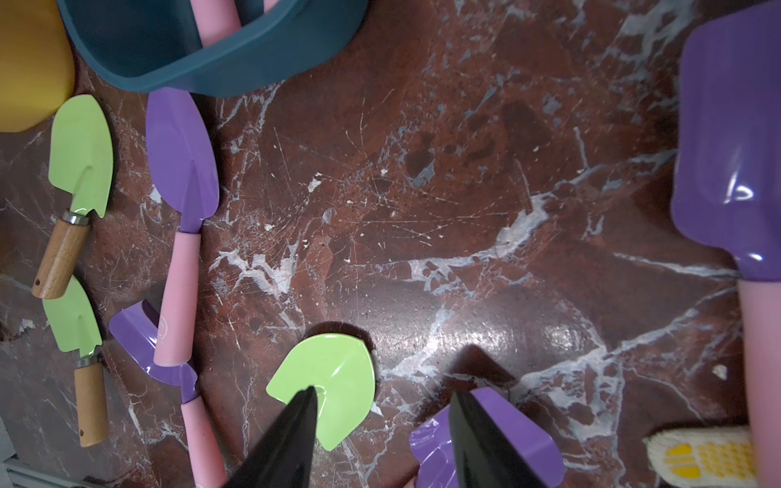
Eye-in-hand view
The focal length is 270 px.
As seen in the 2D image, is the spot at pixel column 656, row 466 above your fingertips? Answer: No
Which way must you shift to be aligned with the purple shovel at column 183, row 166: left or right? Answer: Left
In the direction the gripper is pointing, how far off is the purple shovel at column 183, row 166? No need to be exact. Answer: Approximately 16cm
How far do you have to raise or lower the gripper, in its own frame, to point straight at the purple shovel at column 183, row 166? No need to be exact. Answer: 4cm up
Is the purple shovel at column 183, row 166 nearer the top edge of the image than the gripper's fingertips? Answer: Yes
